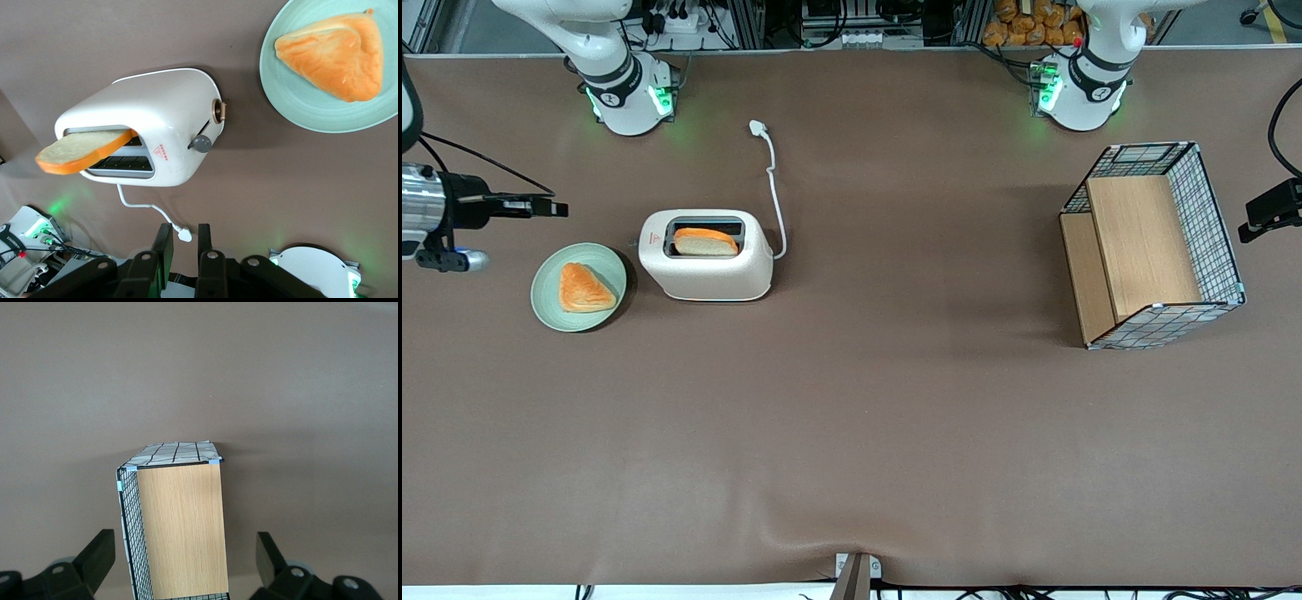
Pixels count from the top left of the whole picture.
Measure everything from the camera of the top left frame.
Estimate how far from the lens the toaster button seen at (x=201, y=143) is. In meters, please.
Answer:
0.291 meters
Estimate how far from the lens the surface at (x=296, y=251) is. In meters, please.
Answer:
0.523 meters
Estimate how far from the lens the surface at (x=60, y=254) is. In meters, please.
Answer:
1.079 meters
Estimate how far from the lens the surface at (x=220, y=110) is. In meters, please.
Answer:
0.371 meters
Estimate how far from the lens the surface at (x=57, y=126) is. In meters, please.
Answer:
0.349 meters
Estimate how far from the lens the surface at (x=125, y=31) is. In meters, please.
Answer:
0.401 meters
